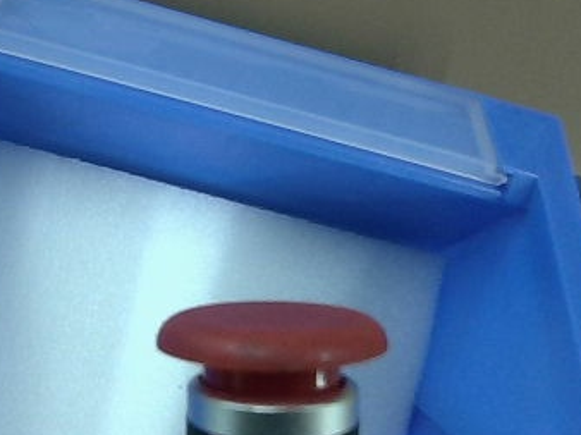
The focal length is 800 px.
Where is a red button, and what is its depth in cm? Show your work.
Pixel: (265, 351)
Endpoints: (169, 353), (382, 353)
Apparent size = 382 - 169 = 213 px
Real size ≈ 3.8 cm
Distance = focal length * real size / apparent size = 800 * 3.8 / 213 = 14.3 cm
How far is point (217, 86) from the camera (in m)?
0.222
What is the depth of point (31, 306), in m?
0.259
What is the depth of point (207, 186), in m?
0.256
